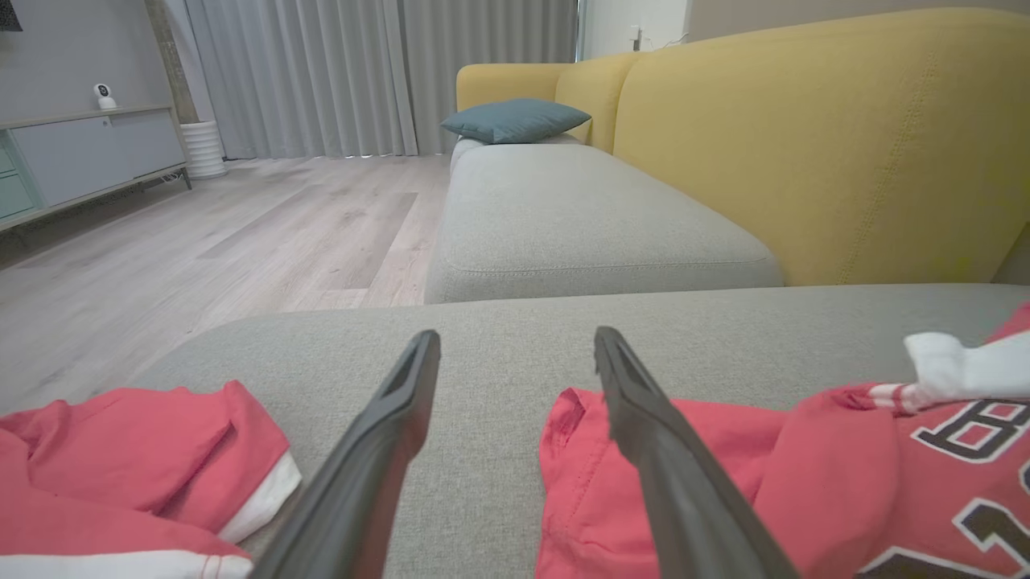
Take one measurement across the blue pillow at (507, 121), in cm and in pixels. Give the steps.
Physical size ≈ 62.5 cm
Opposite edges: (444, 121), (587, 121)
Size in the image = 587 - 444 = 143 px
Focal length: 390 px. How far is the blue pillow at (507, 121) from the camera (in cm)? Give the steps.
Distance = focal length · physical size / size in the image = 390 · 62.5 / 143 = 170.5 cm
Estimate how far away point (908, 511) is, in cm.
15.2
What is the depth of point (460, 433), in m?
0.240
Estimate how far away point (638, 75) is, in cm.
127.3
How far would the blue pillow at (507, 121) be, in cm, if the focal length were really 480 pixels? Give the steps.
Distance = focal length · physical size / size in the image = 480 · 62.5 / 143 = 209.8 cm
